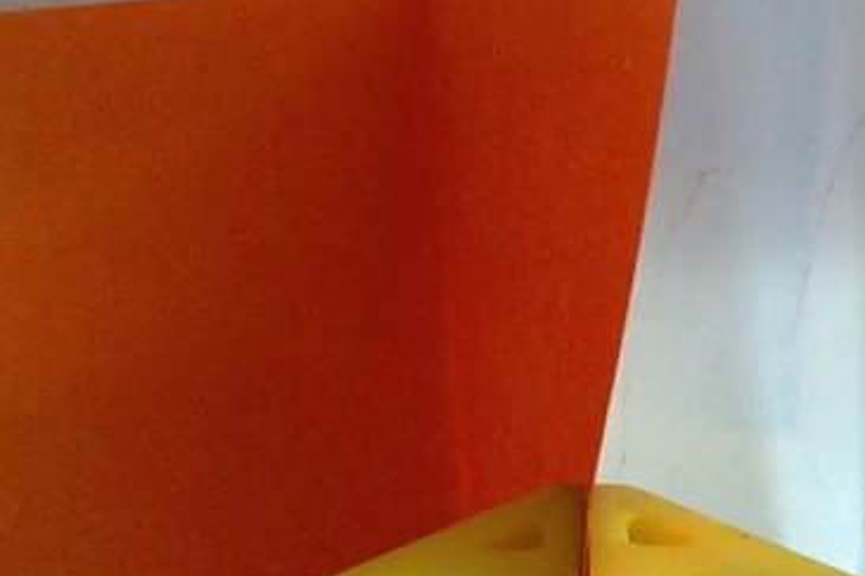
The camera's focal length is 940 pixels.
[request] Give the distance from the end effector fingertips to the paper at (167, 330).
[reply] 58 mm
